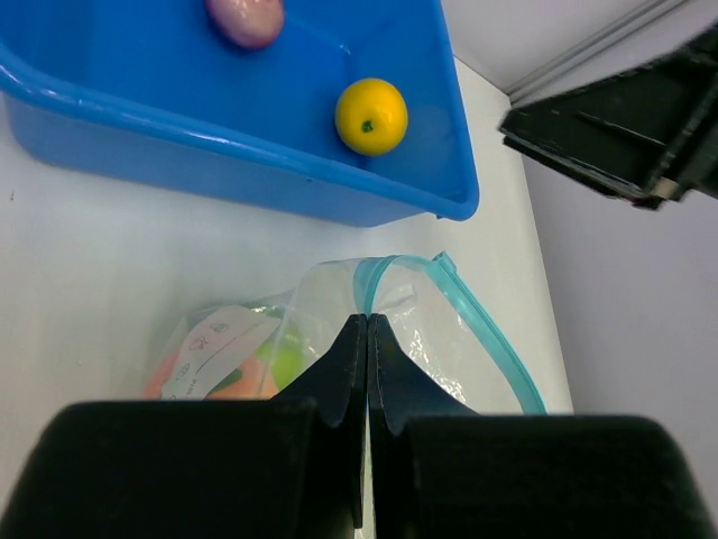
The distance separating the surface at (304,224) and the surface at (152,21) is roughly 22.1 cm.
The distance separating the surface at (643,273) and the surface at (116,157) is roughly 74.1 cm.
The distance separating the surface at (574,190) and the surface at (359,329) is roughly 78.0 cm.
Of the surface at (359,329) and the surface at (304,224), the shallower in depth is the surface at (359,329).
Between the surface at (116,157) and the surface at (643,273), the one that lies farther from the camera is the surface at (643,273).
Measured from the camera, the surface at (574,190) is 79.1 cm away.
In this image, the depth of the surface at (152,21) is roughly 38.0 cm.
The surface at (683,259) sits 65.8 cm from the camera.
